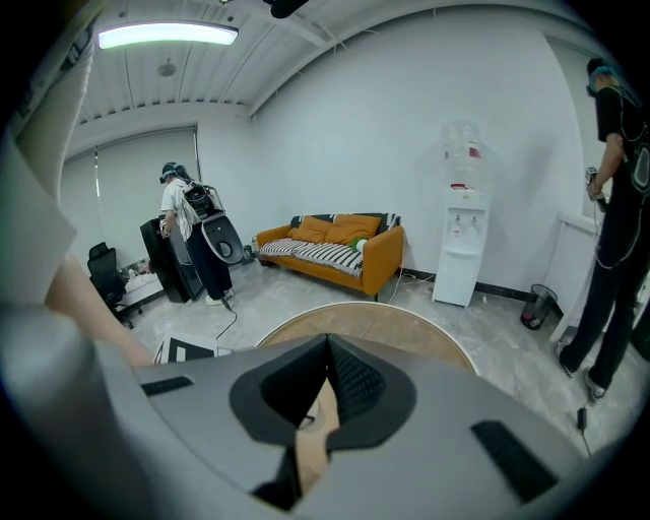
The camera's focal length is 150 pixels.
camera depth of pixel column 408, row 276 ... 156.4 centimeters
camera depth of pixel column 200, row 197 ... 111.9 centimeters
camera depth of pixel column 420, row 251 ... 139.2 centimeters
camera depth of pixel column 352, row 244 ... 133.2 centimeters
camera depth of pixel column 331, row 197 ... 187.3 centimeters
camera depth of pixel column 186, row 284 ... 159.3 centimeters
